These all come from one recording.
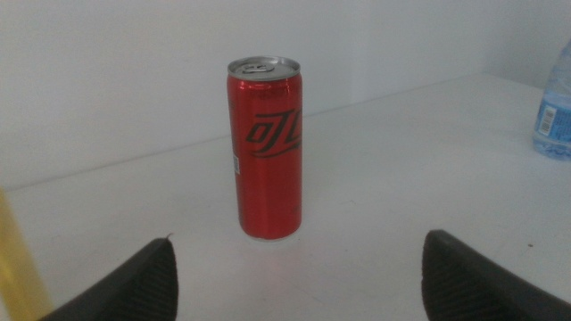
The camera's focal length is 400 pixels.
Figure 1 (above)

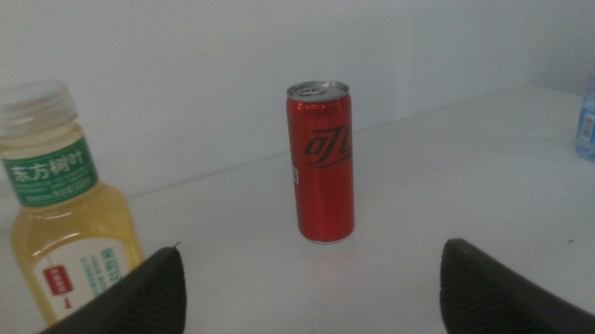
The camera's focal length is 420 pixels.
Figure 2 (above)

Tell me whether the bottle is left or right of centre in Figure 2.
left
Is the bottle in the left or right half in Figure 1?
right
